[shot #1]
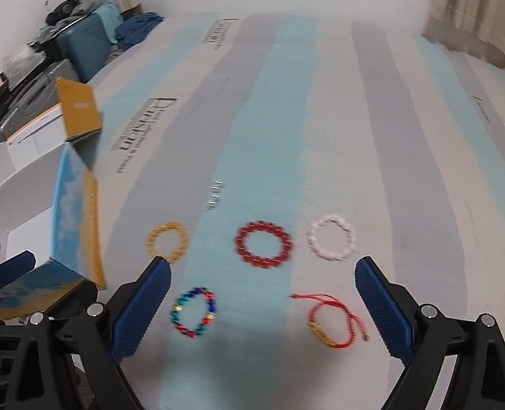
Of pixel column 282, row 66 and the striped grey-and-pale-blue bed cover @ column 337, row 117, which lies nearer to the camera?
the striped grey-and-pale-blue bed cover @ column 337, row 117
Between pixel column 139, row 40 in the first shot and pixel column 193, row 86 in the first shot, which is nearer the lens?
pixel column 193, row 86 in the first shot
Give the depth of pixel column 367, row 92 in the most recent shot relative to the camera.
0.531 m
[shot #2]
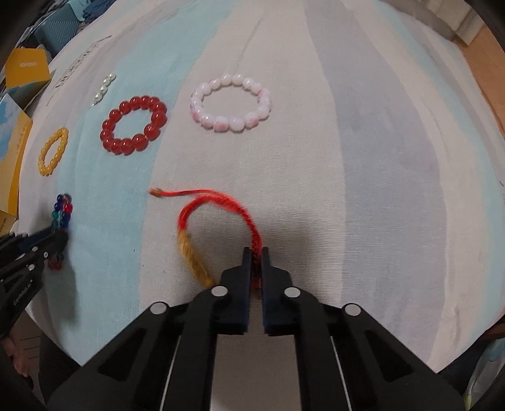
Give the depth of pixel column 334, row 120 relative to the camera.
0.156 m
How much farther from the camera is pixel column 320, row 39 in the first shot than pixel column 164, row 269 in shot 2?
0.571 m
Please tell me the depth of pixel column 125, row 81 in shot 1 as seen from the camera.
0.660 m
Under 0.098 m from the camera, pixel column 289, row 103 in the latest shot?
no
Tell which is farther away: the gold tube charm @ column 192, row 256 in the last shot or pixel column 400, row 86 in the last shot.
pixel column 400, row 86 in the last shot
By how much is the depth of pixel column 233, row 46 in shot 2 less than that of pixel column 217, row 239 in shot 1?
0.155 m
